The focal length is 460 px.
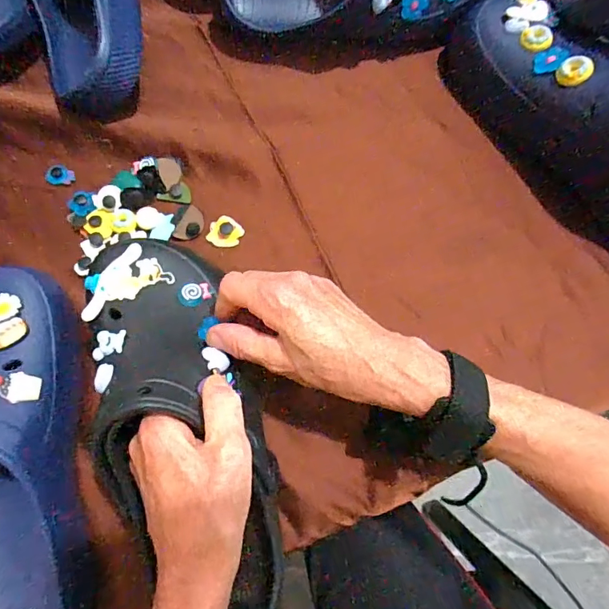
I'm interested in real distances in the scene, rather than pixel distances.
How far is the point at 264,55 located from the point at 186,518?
1.353 feet

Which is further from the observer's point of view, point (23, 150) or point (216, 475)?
point (23, 150)

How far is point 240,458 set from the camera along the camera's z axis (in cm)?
25.6

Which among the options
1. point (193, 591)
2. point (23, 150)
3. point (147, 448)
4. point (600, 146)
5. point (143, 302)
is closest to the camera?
point (193, 591)

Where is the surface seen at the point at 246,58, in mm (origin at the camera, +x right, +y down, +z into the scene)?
(-59, -250, 443)

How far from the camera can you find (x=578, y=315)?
1.310 feet

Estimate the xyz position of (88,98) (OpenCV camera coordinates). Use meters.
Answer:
(-0.207, -0.198, 0.412)

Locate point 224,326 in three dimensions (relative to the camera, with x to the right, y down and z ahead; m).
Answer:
(-0.054, 0.014, 0.303)

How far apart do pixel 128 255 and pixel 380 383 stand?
0.20m

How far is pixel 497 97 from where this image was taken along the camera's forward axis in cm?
41.4

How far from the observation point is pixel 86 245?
386 mm

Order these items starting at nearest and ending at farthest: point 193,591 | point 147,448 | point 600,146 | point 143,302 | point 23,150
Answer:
point 193,591, point 147,448, point 143,302, point 600,146, point 23,150

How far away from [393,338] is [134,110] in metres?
0.33

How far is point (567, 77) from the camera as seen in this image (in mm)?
359

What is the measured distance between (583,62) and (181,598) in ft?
1.47

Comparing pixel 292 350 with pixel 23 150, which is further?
pixel 23 150

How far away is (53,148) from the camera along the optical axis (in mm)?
411

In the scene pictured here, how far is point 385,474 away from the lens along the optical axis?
356 mm

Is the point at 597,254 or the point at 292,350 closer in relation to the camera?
the point at 292,350

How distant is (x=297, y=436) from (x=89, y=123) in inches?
13.52

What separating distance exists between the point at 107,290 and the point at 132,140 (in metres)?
0.17

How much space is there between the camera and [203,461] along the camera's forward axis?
0.25 metres

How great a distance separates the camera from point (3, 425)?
278 mm
